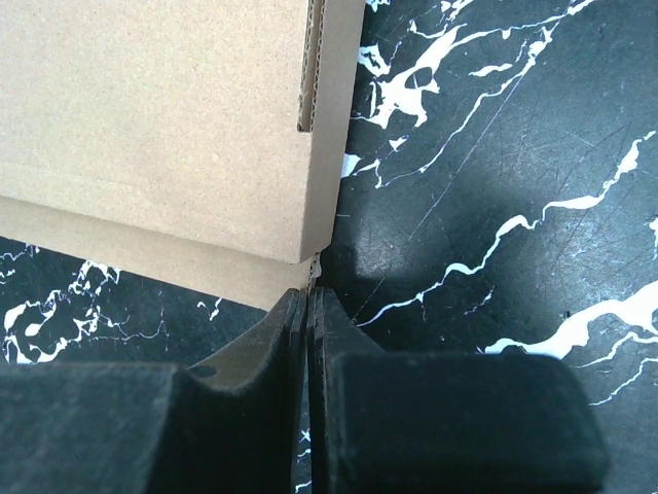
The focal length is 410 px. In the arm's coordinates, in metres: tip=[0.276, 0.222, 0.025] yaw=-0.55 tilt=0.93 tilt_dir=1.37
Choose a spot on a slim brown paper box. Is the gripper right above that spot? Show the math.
Slim brown paper box: pixel (158, 154)
Where the gripper would land: (307, 296)
Offset right in the picture ≈ -0.041 m
Offset up in the picture ≈ 0.049 m
Picture right, in the arm's axes = (cos(yaw), sin(yaw)) = (cos(-0.55), sin(-0.55)) = (0.853, -0.523)
Picture up, in the arm's axes = (-sin(yaw), cos(yaw)) = (0.523, 0.853)
Move = offset right * picture right + offset up * picture up = -0.041 * (0.853, -0.523) + 0.049 * (0.523, 0.853) = (-0.009, 0.063) m
Goal = tip + move = (0.276, 0.222) + (-0.009, 0.063) = (0.267, 0.285) m
Distance to move = sqrt((-0.009)^2 + 0.063^2) = 0.064 m
Lined up (within 0.02 m)? 0.064 >= 0.02, so no
